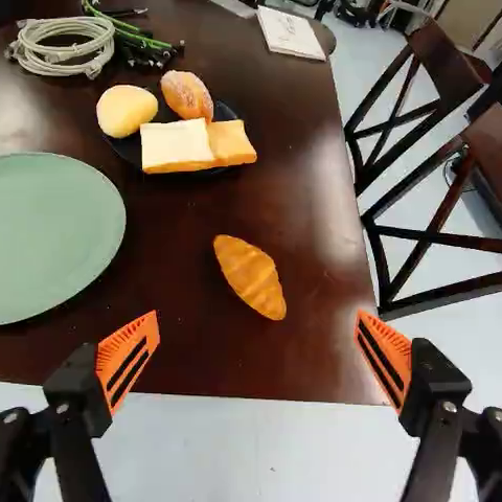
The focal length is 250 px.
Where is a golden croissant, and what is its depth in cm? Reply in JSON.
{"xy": [250, 276], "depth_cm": 31.8}
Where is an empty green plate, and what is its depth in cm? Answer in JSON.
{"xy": [13, 238], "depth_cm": 30.6}
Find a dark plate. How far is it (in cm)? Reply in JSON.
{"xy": [124, 150], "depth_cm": 40.9}
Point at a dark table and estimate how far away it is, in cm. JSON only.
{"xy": [318, 357], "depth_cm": 32.9}
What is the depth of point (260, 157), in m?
0.483
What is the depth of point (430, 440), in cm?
9.0
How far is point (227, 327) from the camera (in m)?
0.321
